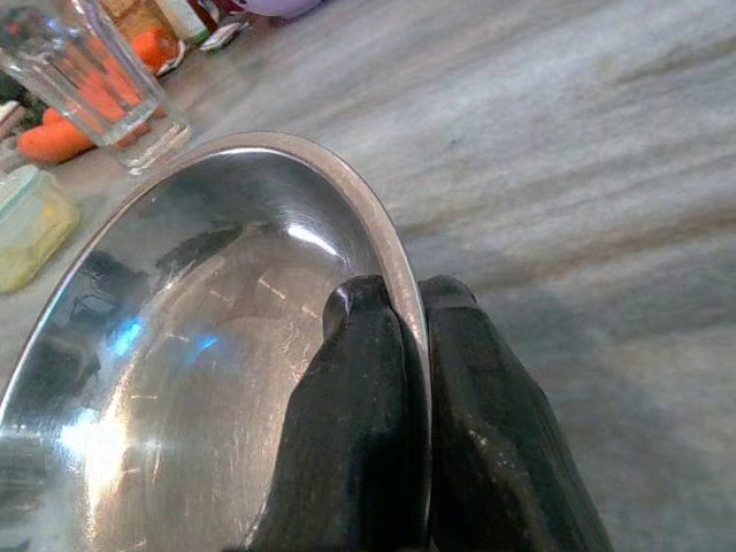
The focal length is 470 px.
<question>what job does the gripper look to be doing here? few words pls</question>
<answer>gripping a metal bowl's rim</answer>
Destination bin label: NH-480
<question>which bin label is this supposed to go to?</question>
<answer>It should go to the bin labelled NH-480.</answer>
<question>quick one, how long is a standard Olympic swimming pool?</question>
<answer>An Olympic swimming pool is 50 metres long.</answer>
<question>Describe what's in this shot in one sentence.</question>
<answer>A black two-fingered gripper holds the rim of a shiny metal bowl on a grey streaked countertop, with a clear glass, carrots and a small container off to the upper left.</answer>
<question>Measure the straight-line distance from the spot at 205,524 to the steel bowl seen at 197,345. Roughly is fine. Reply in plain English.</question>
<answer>roughly 2 in</answer>
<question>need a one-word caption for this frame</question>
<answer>Bowl</answer>
